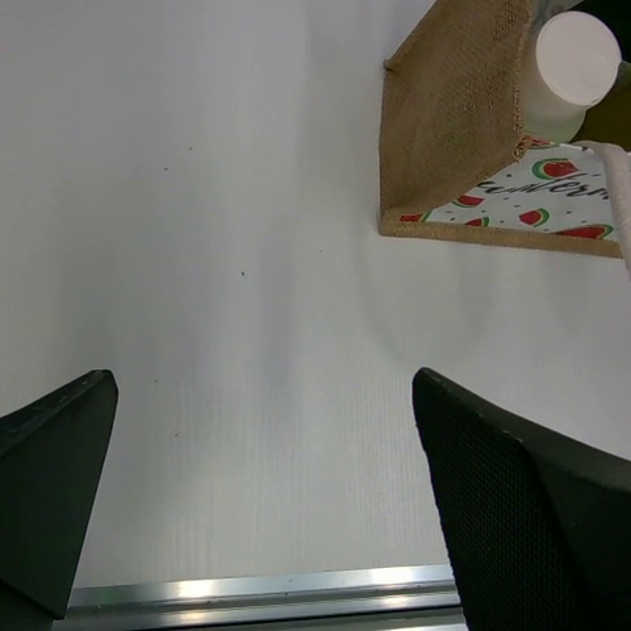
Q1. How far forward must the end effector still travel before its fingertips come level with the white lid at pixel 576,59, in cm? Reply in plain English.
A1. Along the gripper's pointing direction, the white lid at pixel 576,59 lies ahead of the fingertips by 17 centimeters.

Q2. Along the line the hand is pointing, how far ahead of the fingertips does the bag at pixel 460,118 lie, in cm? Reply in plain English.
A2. Projected onto the approach axis, the distance from the fingertips to the bag at pixel 460,118 comes to 19 centimeters.

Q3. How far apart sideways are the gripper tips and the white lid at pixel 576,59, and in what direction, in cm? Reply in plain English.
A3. To be in line with the white lid at pixel 576,59, the fingertips should slide 15 centimeters right.

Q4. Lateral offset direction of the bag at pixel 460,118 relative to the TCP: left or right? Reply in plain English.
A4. To reach the bag at pixel 460,118, the hand has to go right.

